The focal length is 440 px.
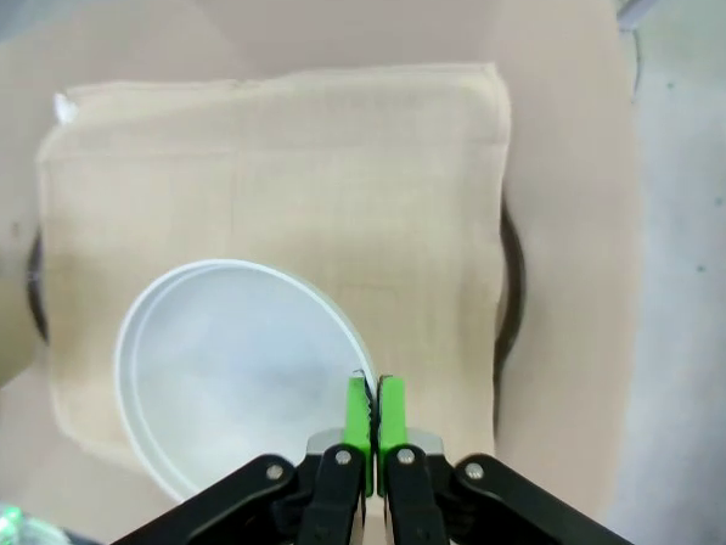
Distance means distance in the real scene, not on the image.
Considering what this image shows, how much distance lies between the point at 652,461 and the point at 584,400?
1.109 m

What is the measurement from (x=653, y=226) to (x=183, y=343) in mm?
1183

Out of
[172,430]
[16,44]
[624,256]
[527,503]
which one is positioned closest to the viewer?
[527,503]

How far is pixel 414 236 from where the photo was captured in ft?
1.075

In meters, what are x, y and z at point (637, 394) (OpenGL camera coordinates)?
(0.768, -0.333, -1.039)

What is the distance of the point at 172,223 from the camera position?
1.193ft

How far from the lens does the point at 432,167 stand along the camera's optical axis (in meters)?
0.321

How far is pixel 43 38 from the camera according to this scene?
38.7 centimetres

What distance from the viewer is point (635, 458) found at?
3.458 feet

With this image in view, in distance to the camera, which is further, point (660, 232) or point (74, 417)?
point (660, 232)

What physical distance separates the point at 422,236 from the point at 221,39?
25.1 cm

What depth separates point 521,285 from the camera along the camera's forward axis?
0.317 metres

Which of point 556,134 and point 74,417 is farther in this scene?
point 74,417

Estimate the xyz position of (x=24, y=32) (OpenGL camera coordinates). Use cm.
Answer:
(-44.1, 32.3, -39.4)

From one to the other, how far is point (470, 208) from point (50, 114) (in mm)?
457

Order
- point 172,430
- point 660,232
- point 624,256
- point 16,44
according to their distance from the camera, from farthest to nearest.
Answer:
point 660,232 → point 16,44 → point 624,256 → point 172,430

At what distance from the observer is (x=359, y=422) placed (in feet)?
0.432

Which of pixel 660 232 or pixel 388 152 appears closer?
pixel 388 152

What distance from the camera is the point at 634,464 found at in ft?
3.463

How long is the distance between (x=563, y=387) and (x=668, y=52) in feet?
3.899

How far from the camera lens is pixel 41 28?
38.8cm

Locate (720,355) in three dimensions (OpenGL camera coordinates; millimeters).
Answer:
(1056, -234, -985)

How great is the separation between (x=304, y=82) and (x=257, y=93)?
4.2 cm
